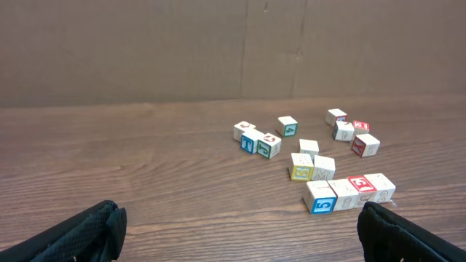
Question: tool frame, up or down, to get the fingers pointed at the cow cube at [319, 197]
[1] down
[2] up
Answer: 1

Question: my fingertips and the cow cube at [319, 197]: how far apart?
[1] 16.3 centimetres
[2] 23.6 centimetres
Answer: 2

